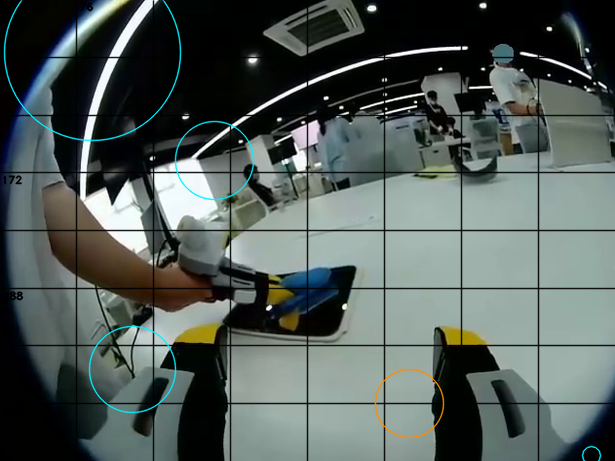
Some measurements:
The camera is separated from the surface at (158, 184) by 157.2 inches.
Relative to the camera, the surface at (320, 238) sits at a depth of 22.0 inches.
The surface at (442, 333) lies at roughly 3.1 inches from the camera.
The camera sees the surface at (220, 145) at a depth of 206.1 inches.
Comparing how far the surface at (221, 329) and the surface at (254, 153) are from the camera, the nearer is the surface at (221, 329).
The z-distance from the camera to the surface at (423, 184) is 26.6 inches.
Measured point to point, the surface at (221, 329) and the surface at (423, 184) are 31.1 inches apart.
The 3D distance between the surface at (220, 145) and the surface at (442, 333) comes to 248.0 inches.
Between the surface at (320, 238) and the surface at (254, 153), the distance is 224.3 inches.
